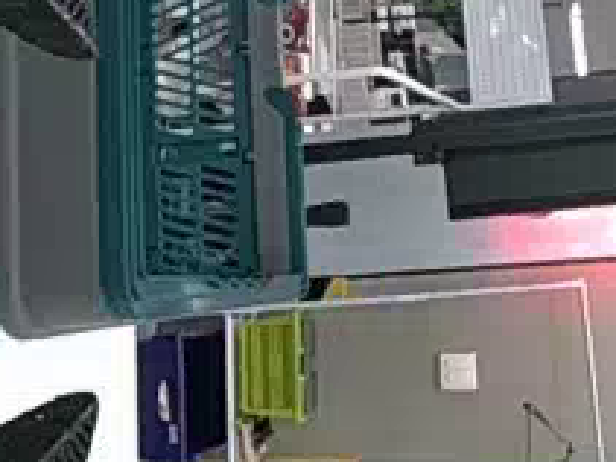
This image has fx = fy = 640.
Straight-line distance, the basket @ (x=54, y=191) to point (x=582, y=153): 57.5 inches.
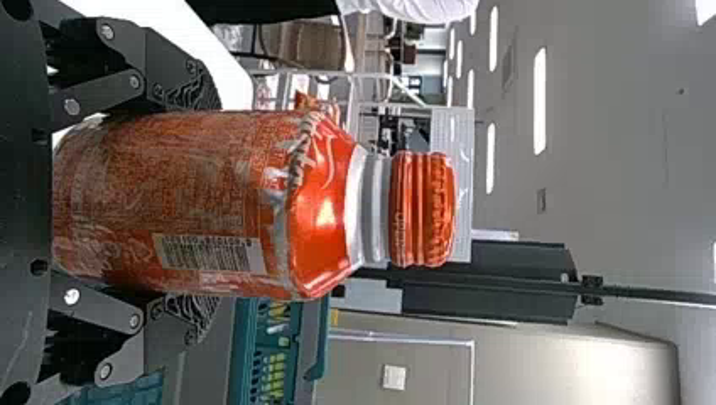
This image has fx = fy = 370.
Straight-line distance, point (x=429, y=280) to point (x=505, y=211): 163.9 inches.
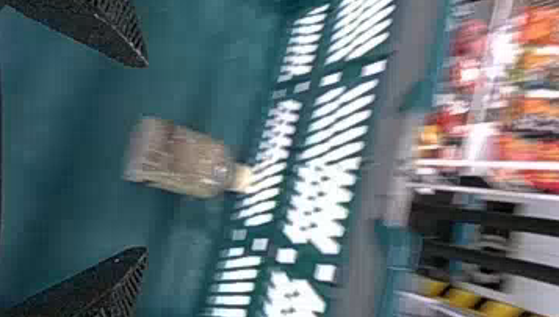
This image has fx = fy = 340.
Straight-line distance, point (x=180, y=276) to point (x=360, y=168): 9.8 inches.
